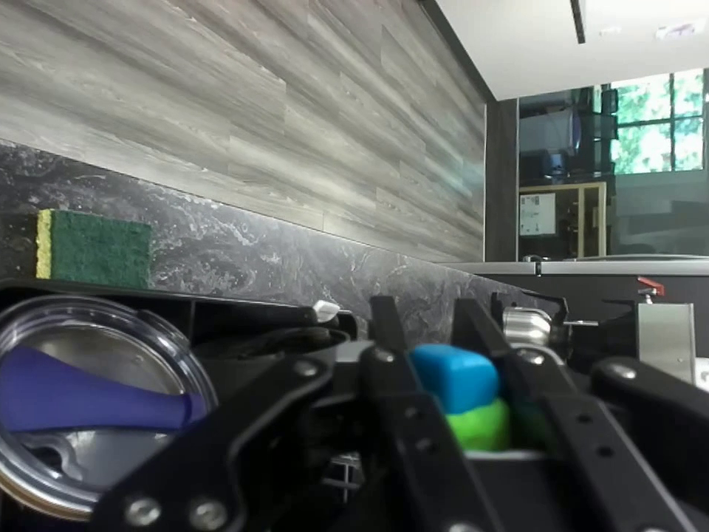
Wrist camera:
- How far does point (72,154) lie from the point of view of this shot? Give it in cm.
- Approx. 132 centimetres
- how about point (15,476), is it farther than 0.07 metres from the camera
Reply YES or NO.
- YES
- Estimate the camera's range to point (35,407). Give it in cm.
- Approx. 17 centimetres
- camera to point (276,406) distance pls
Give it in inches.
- Approx. 4 inches
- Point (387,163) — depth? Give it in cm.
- Approx. 327 centimetres
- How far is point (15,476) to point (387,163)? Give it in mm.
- Approx. 3201 millimetres
